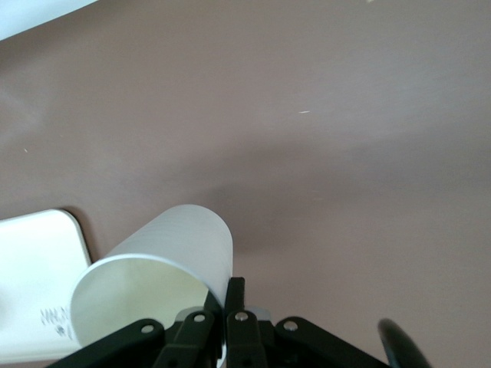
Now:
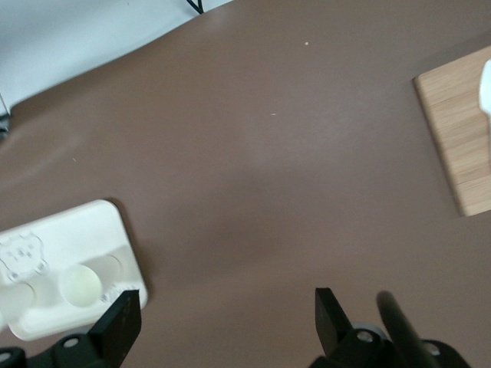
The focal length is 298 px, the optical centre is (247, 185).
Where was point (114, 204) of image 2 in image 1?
[73, 215]
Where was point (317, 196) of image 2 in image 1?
[358, 243]
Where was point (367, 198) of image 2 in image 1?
[436, 256]
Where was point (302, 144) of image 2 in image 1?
[344, 163]
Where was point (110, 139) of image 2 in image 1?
[70, 127]
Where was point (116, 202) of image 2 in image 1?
[77, 211]
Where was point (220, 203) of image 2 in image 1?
hidden
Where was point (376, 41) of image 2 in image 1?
out of view
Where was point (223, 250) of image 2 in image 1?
hidden
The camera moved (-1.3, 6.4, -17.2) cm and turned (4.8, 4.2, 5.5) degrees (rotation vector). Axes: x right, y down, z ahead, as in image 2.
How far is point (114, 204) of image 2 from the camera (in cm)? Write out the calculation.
In image 1: (73, 215)
Lens distortion: small
With the camera's turn undone = (73, 215) rotated by (-4.8, -4.2, -5.5) degrees = (45, 261)
Disparity in x = 45 - 114 = -69 px
Pixels from centre = 45 - 247 = -202 px
Depth = (focal length × move right - pixels from centre × move ahead) / disparity = (298 × (-1.3) - (-202) × (-17.2)) / (-69) = (-387.4 - 3474.4) / (-69) = -3861.8 / (-69) = 56.0 cm
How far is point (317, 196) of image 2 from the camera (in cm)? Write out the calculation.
In image 1: (358, 243)
Lens distortion: small
With the camera's turn undone = (358, 243) rotated by (-4.8, -4.2, -5.5) degrees = (342, 258)
Disparity in y = 258 - 196 = 62 px
Pixels from centre = 258 - 185 = 73 px
Depth = (focal length × move down - pixels from centre × move ahead) / disparity = (298 × 6.4 - 73 × (-17.2)) / 62 = (1907.2 - (-1255.6)) / 62 = 3162.8 / 62 = 51.0 cm
